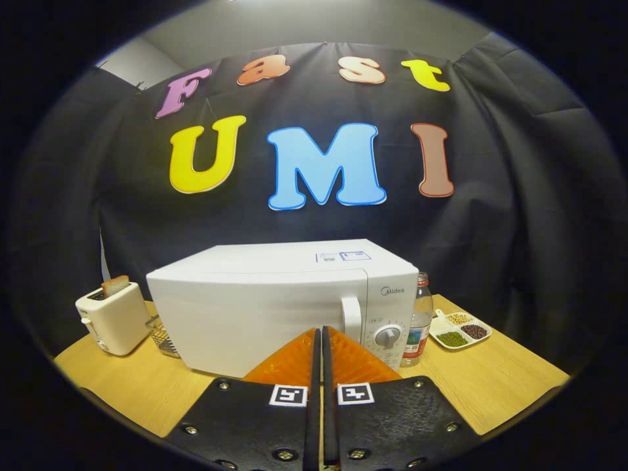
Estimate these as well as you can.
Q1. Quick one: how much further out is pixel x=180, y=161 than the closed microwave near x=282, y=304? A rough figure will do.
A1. Approximately 36 centimeters.

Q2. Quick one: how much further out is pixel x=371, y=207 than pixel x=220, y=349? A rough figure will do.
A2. Approximately 34 centimeters.

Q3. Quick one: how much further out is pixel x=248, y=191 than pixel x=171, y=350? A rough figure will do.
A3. Approximately 28 centimeters.

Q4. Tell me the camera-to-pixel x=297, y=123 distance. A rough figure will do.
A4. Roughly 60 centimeters from the viewpoint.

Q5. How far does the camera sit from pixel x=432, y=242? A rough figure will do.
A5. I'd say 61 centimeters.

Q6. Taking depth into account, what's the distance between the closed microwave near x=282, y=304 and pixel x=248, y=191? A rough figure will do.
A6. About 47 centimeters.

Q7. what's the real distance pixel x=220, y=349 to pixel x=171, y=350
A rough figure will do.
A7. Around 21 centimeters.

